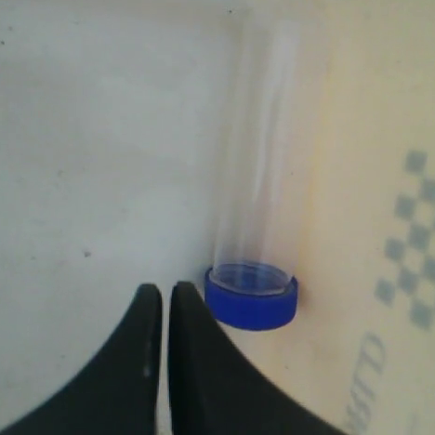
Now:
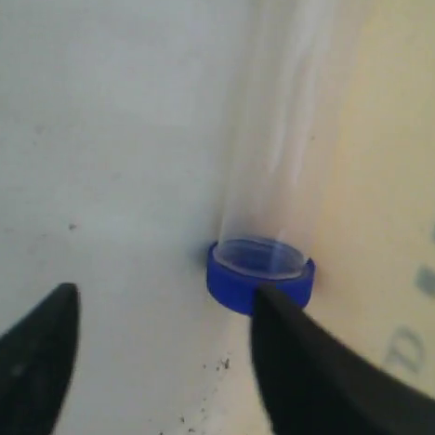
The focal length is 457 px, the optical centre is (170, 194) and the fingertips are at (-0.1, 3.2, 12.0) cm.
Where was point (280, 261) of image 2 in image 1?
[266, 280]
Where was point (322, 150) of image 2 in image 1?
[301, 182]
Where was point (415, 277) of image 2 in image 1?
[374, 288]
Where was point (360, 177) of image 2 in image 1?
[330, 204]
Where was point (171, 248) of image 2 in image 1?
[173, 271]
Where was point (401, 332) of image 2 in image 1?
[367, 337]
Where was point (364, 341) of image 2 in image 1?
[340, 345]
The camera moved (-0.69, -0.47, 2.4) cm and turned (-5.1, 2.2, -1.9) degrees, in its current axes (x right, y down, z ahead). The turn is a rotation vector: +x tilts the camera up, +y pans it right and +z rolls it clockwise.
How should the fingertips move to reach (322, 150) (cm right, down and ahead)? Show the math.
Match in image 1: (301, 182)
Lens distortion: small
Without the rotation = (301, 182) rotated by (5.1, -2.2, 1.9) degrees = (284, 145)
Disparity in x = 284 - 322 = -38 px
Pixels from centre = 284 - 170 = 114 px
Depth = (focal length * move right - pixels from centre * move ahead) / disparity = (457 * (-0.69) - 114 * 2.4) / (-38) = (-315.33 - 273.6) / (-38) = -588.93 / (-38) = 15.5 cm
Right of the camera = (x - centre x) * depth / focal length = (322 - 170) * 15.5 / 457 = 5.2 cm
Down from the camera = (y - centre y) * depth / focal length = (150 - 194) * 15.5 / 457 = -1.5 cm
Offset = (right, down, depth) - fingertips = (5.2, -1.5, 15.5) - (-0.1, 3.2, 12.0) = (5.3, -4.7, 3.5) cm
Between the fingers? no
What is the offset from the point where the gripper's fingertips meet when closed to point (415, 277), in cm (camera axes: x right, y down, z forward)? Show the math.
Match in image 1: (374, 288)
Lens distortion: small
Without the rotation = (374, 288) rotated by (5.1, -2.2, 1.9) degrees = (348, 251)
Disparity in x = 348 - 415 = -67 px
Pixels from centre = 348 - 170 = 178 px
Depth = (focal length * move right - pixels from centre * move ahead) / disparity = (457 * (-0.69) - 178 * 2.4) / (-67) = (-315.33 - 427.2) / (-67) = -742.53 / (-67) = 11.1 cm
Right of the camera = (x - centre x) * depth / focal length = (415 - 170) * 11.1 / 457 = 6.0 cm
Down from the camera = (y - centre y) * depth / focal length = (277 - 194) * 11.1 / 457 = 2.0 cm
Offset = (right, down, depth) - fingertips = (6.0, 2.0, 11.1) - (-0.1, 3.2, 12.0) = (6.1, -1.2, -0.9) cm
Between the fingers? no
